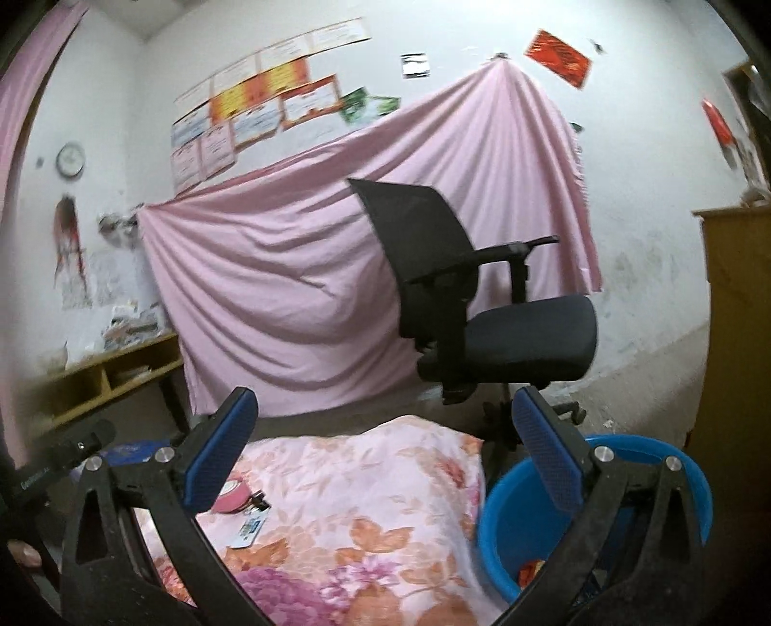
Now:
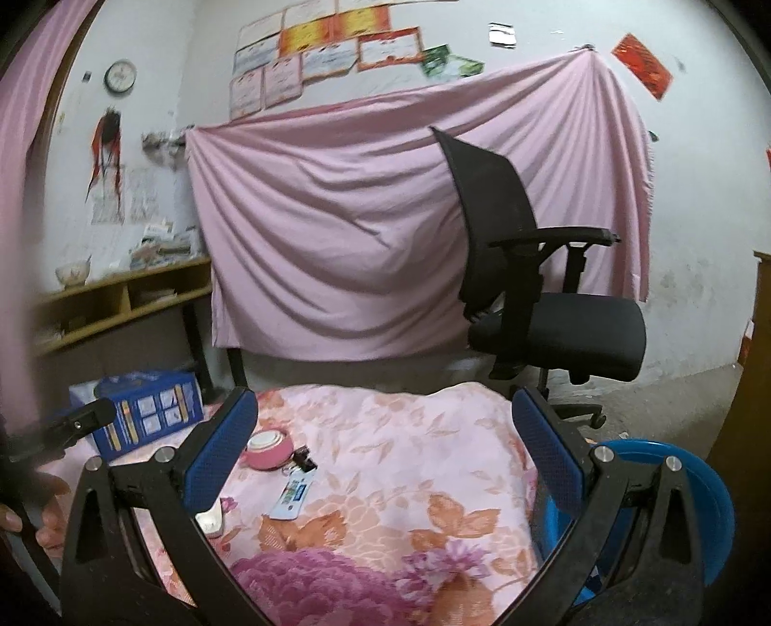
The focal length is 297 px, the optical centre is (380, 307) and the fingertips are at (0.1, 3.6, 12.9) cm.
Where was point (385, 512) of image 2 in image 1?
[320, 536]
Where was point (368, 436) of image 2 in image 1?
[310, 475]
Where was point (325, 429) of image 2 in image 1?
[276, 474]
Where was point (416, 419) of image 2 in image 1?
[348, 456]
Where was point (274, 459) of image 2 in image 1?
[235, 503]
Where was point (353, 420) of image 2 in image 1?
[297, 464]
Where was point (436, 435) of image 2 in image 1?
[363, 468]
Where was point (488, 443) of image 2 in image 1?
[407, 470]
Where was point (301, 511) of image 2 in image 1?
[255, 541]
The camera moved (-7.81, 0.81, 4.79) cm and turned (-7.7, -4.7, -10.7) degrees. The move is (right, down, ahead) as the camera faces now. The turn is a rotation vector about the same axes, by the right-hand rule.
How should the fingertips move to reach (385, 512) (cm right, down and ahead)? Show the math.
Match in image 1: (320, 536)
Lens distortion: too large to triangulate
Depth ≈ 19.3 cm
Right of the camera ≈ 0.4 cm
Down from the camera ≈ 16.2 cm
From the fingertips = (right, down, depth) - fingertips = (0.4, 16.2, 19.3) - (0.1, 3.6, 12.9) = (0.3, 12.6, 6.4) cm
Is that point where the fingertips would close? no
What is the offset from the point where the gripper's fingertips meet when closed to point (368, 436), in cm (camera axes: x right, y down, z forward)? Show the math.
Match in image 1: (310, 475)
Lens distortion: too large to triangulate
Depth ≈ 29.0 cm
Right of the camera ≈ -1.2 cm
Down from the camera ≈ 13.5 cm
From the fingertips = (right, down, depth) - fingertips = (-1.2, 13.5, 29.0) - (0.1, 3.6, 12.9) = (-1.3, 9.9, 16.1) cm
Is that point where the fingertips would close? no
